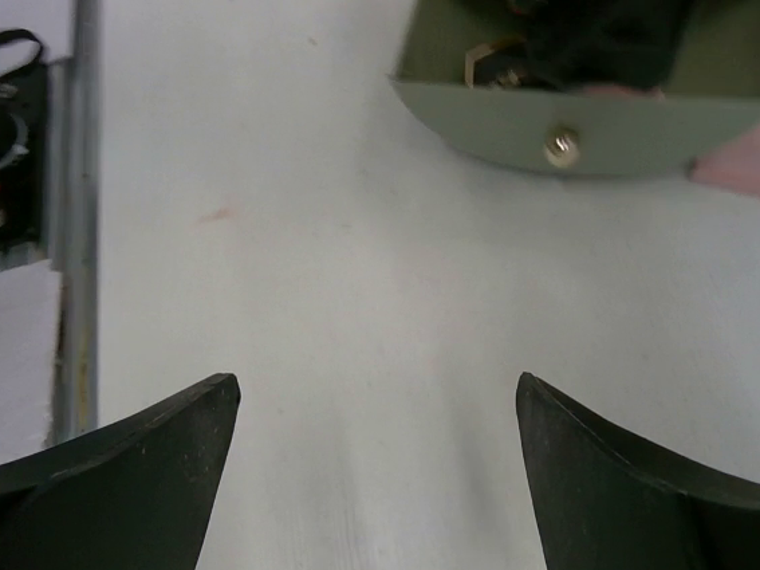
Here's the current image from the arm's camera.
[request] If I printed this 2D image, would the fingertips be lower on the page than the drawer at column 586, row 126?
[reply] yes
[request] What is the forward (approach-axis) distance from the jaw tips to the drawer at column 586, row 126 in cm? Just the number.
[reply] 20.7
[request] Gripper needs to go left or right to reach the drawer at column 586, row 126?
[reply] right
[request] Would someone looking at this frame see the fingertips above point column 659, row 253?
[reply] no
